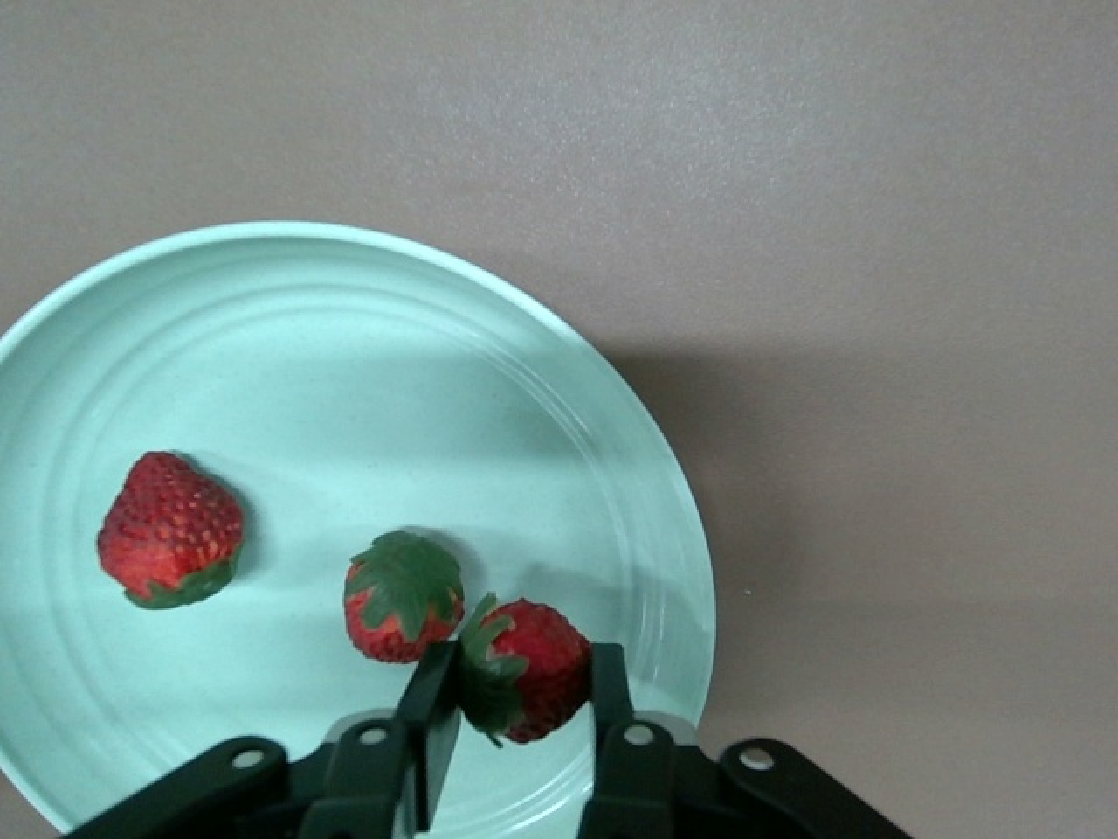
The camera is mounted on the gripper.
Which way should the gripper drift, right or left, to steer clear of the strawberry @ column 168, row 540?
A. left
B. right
B
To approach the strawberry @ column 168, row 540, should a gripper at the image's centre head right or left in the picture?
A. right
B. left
B
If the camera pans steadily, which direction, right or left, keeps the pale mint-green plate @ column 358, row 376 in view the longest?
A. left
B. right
A
